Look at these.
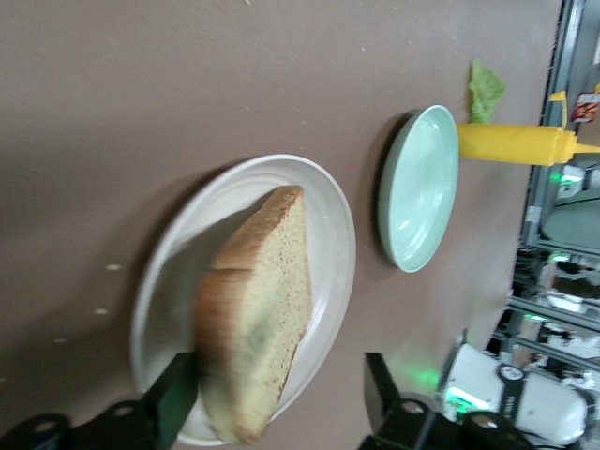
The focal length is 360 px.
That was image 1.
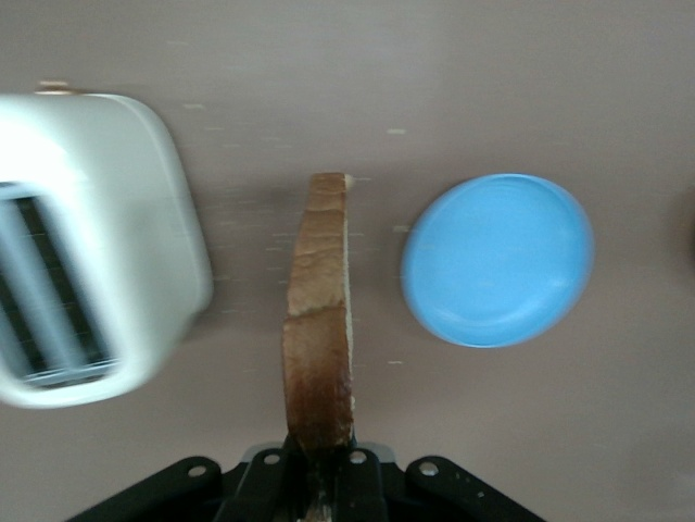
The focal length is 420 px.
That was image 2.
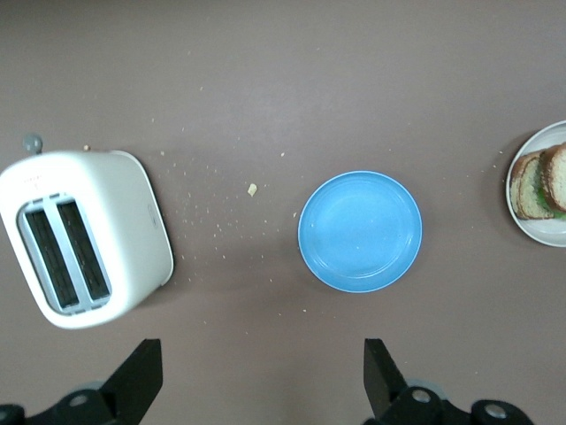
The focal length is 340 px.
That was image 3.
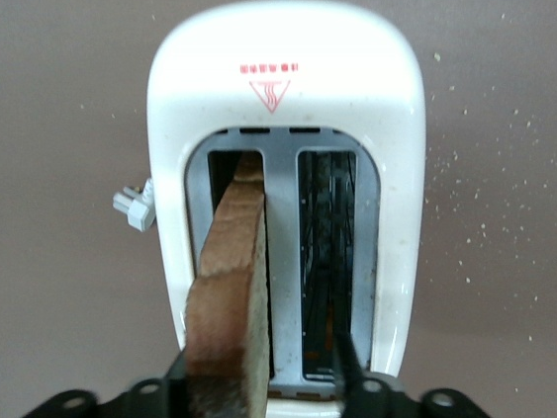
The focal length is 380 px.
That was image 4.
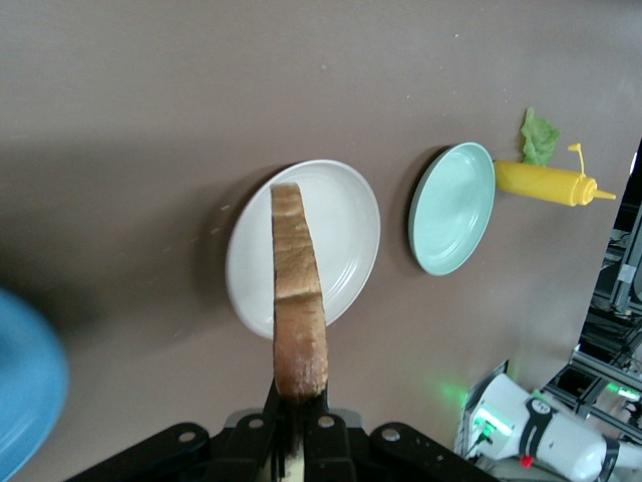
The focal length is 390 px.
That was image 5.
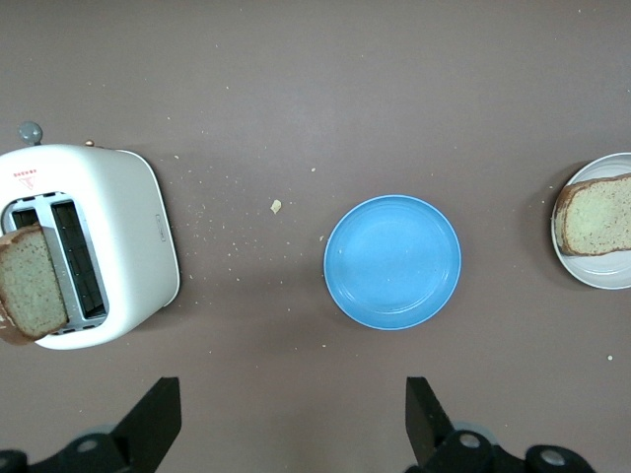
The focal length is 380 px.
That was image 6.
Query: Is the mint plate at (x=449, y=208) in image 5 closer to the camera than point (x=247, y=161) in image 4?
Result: No
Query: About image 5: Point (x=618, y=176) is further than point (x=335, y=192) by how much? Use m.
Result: 0.701 m
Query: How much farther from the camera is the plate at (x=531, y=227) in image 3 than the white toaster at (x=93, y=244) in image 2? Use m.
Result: 0.271 m
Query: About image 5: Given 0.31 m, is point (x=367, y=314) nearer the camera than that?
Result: No
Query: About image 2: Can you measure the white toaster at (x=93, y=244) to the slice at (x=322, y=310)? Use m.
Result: 0.223 m
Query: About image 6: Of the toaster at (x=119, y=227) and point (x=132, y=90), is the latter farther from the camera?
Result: Yes
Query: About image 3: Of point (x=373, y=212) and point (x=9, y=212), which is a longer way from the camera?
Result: Point (x=373, y=212)
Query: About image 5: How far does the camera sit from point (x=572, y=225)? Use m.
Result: 1.010 m
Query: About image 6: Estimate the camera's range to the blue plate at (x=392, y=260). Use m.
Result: 0.566 m
